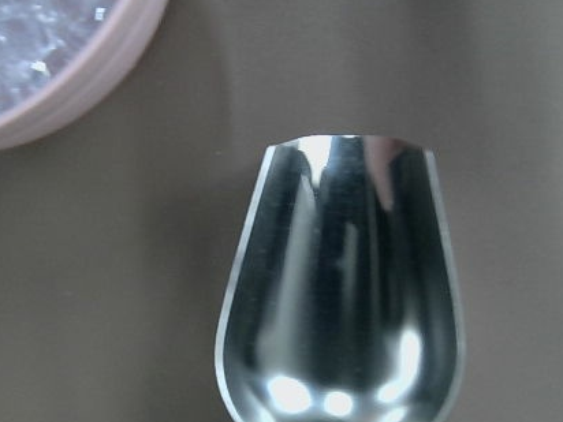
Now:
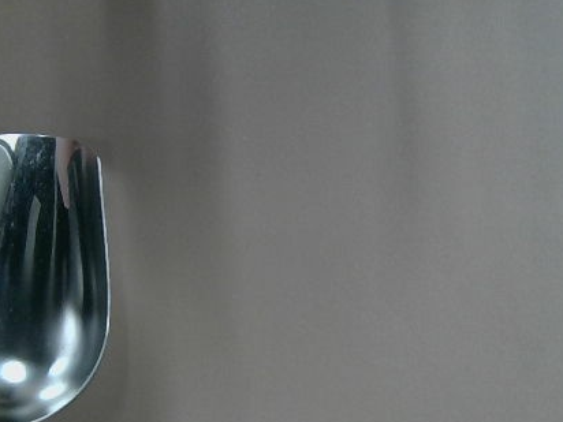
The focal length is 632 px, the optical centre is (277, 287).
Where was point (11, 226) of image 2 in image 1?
[330, 237]
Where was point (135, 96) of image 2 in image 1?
[445, 82]
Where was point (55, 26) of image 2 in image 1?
[349, 14]
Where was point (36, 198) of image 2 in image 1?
[354, 205]
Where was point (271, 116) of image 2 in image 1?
out of view
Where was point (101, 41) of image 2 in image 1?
[402, 25]
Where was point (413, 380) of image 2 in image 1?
out of view
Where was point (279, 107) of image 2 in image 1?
out of view
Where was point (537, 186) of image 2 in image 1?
out of view
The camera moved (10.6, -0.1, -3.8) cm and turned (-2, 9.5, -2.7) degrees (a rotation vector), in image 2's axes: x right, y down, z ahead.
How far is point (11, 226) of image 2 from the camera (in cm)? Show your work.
Match in image 1: (330, 237)
Lens distortion: small
With the camera's turn undone = (330, 237) rotated by (2, -9.5, 2.7) degrees = (228, 215)
Shift in x = 228 - 11 = 217 px
Pixels from centre = 228 - 277 = -49 px
Depth = (focal length * move right - pixels from centre * move ahead) / shift = (632 * 10.6 - (-49) * (-3.8)) / 217 = (6699.2 - 186.2) / 217 = 6513 / 217 = 30.0 cm
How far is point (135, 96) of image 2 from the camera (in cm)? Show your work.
Match in image 1: (445, 82)
Lens distortion: small
With the camera's turn undone = (445, 82) rotated by (2, -9.5, 2.7) degrees = (348, 70)
Shift in x = 348 - 135 = 213 px
Pixels from centre = 348 - 277 = 71 px
Depth = (focal length * move right - pixels from centre * move ahead) / shift = (632 * 10.6 - 71 * (-3.8)) / 213 = (6699.2 - (-269.8)) / 213 = 6969 / 213 = 32.7 cm
